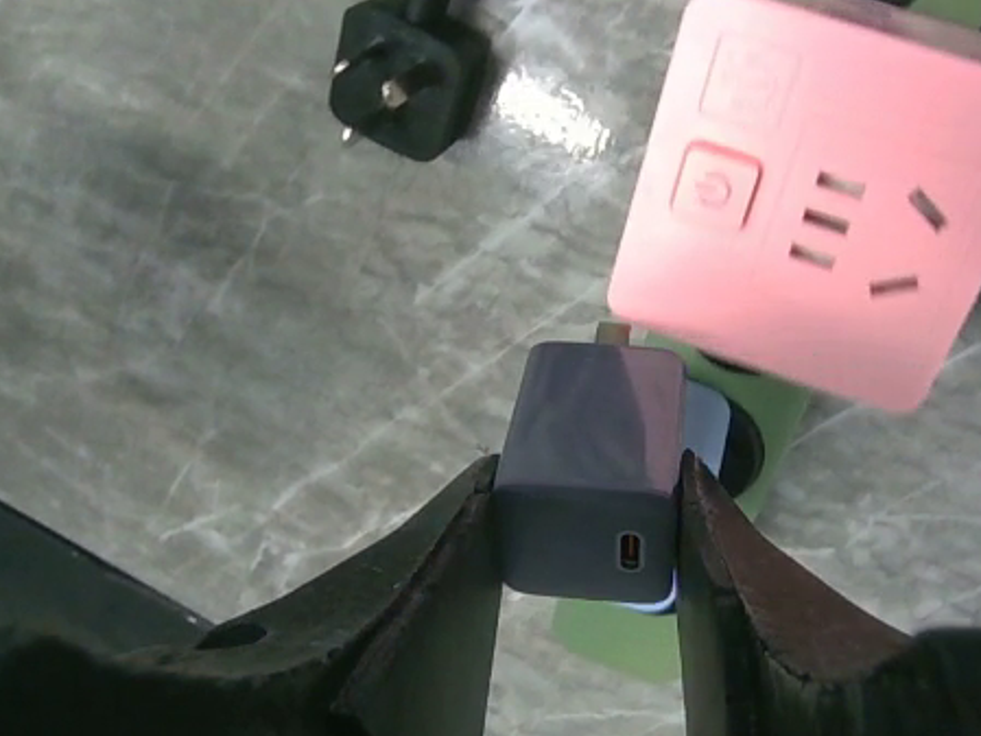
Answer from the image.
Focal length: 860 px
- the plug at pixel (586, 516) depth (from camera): 12.6 centimetres
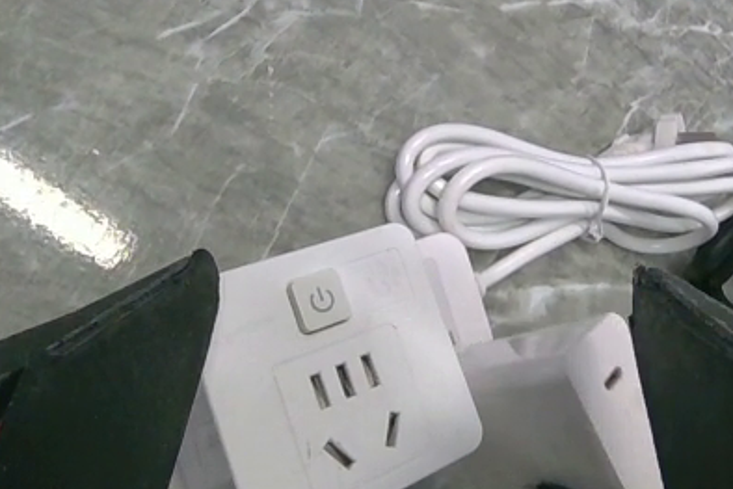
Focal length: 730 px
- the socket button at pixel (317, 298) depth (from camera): 16.4 centimetres
